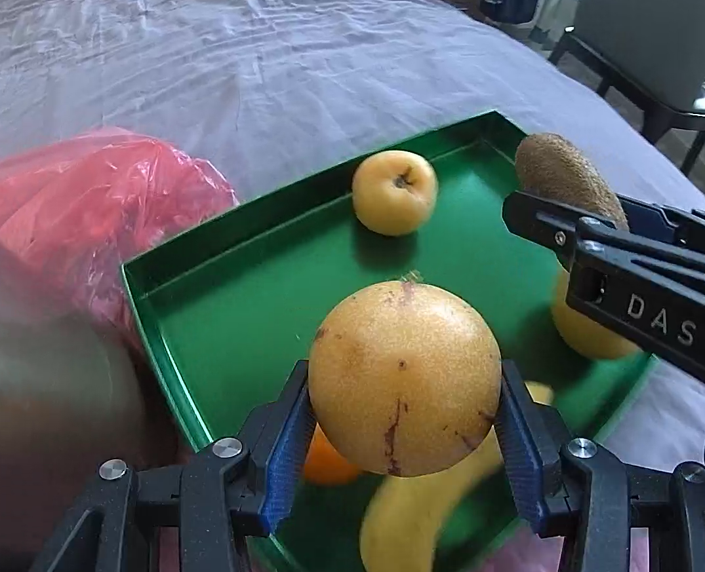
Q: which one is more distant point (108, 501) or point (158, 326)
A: The more distant is point (158, 326).
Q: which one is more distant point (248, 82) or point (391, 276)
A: The more distant is point (248, 82).
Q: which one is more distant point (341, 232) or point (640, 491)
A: The more distant is point (341, 232).
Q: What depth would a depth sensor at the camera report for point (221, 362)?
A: 8.0 in or so.
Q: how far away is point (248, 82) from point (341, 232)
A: 7.8 in or so.
